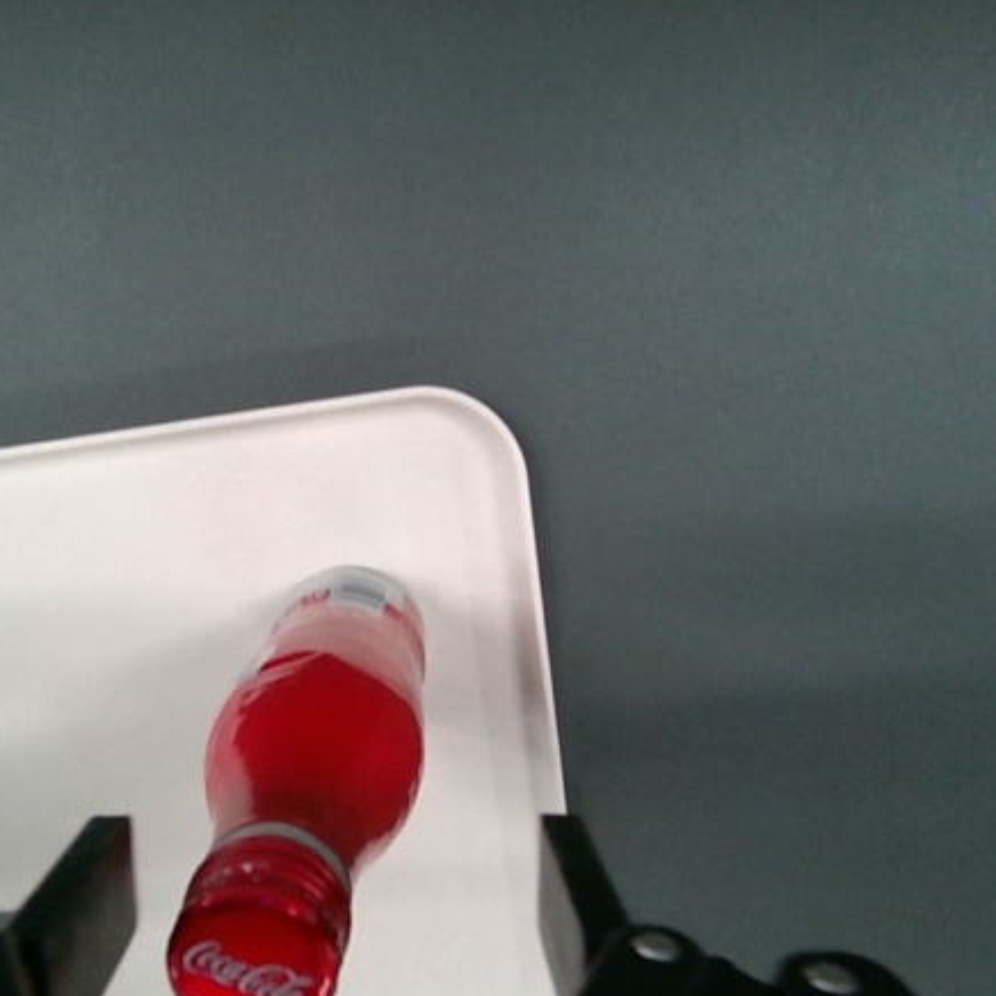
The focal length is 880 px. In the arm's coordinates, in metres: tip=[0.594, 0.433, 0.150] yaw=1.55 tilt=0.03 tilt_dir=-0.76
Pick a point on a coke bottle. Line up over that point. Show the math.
Coke bottle: pixel (314, 770)
Where the gripper would land: (325, 846)
Offset right in the picture ≈ -0.004 m
Offset up in the picture ≈ 0.006 m
Picture right, in the arm's axes = (cos(yaw), sin(yaw)) = (cos(1.55), sin(1.55)) = (0.021, 1.000)
Picture up, in the arm's axes = (-sin(yaw), cos(yaw)) = (-1.000, 0.021)
Move = offset right * picture right + offset up * picture up = -0.004 * (0.021, 1.000) + 0.006 * (-1.000, 0.021) = (-0.006, -0.004) m
Target = tip + move = (0.594, 0.433) + (-0.006, -0.004) = (0.588, 0.429) m
Distance to move = sqrt((-0.006)^2 + (-0.004)^2) = 0.007 m
Lined up to begin with (within 0.02 m)? 0.007 < 0.02, so yes
